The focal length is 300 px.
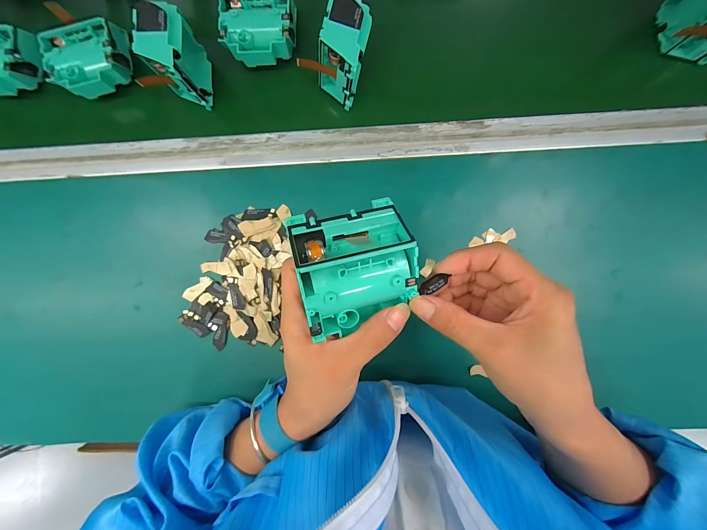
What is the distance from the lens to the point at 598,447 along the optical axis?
182 millimetres

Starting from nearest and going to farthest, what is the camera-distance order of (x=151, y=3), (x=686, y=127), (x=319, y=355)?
1. (x=319, y=355)
2. (x=151, y=3)
3. (x=686, y=127)

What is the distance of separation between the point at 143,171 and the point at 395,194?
0.287m

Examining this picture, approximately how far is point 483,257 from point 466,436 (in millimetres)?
129

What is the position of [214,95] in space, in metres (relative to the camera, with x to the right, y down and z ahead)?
(-0.161, -0.197, 0.354)

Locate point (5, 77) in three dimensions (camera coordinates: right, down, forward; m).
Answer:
(-0.376, -0.203, 0.330)

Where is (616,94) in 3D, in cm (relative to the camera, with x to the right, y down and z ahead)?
(34.4, -22.3, 39.8)

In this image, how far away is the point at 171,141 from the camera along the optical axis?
13.81 inches

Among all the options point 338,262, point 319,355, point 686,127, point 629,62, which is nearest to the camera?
point 338,262

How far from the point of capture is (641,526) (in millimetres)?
197

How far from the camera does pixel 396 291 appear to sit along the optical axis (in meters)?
0.197

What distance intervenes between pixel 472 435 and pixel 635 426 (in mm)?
137

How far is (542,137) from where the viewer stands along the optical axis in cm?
32.9

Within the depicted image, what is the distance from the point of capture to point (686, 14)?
12.09 inches

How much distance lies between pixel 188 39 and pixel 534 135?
398 millimetres

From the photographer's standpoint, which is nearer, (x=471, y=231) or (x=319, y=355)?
(x=319, y=355)

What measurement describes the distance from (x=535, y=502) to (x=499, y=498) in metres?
0.020

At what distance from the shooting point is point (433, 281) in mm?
205

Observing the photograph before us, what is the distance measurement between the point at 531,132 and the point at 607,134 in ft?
0.260

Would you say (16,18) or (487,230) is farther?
(16,18)

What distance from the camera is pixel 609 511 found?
0.211m

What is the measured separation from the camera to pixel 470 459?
0.669 feet
